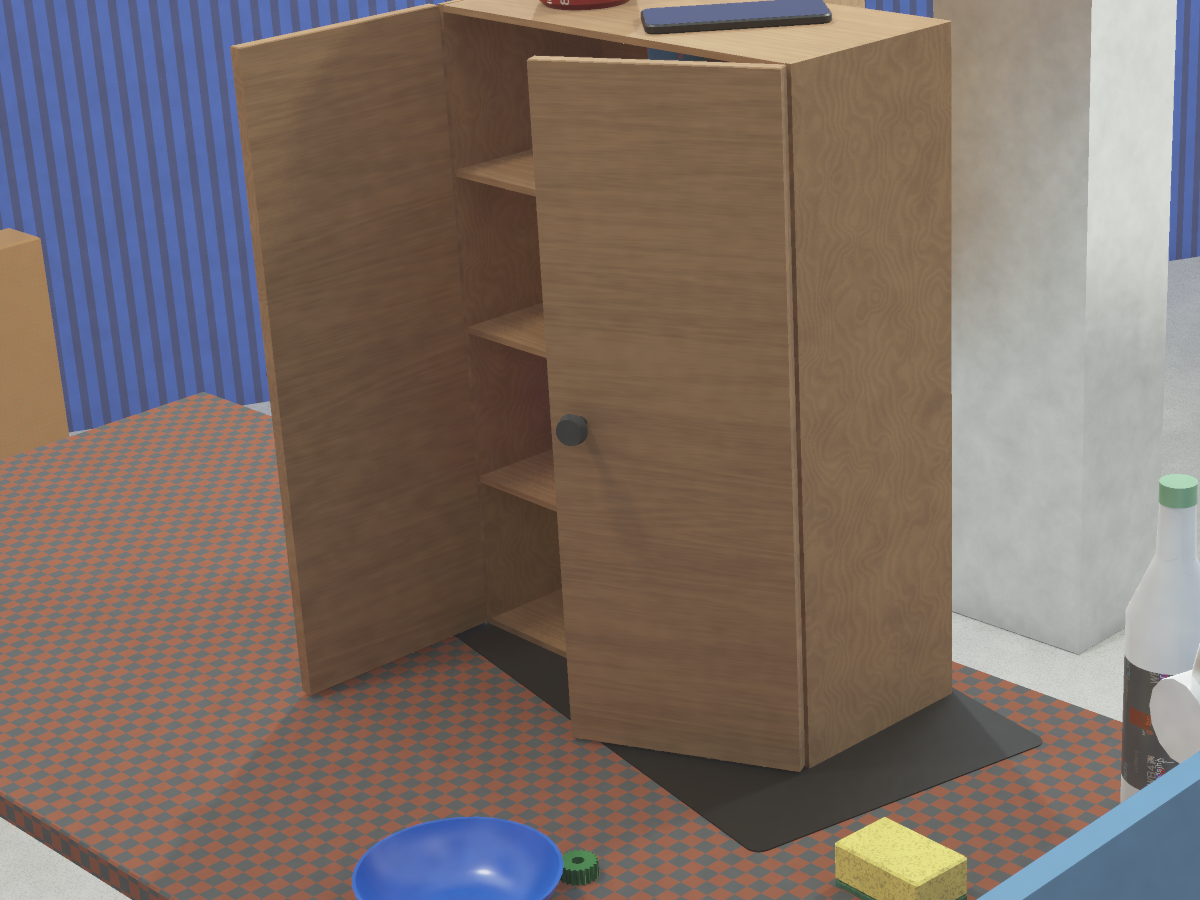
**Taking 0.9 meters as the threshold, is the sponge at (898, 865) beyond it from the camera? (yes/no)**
Yes.

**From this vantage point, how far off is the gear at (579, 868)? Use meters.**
~1.94 meters.

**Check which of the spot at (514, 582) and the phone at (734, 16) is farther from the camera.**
The spot at (514, 582).

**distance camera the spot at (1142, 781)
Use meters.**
~1.95 meters.

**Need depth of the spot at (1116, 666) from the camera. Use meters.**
~4.08 meters.

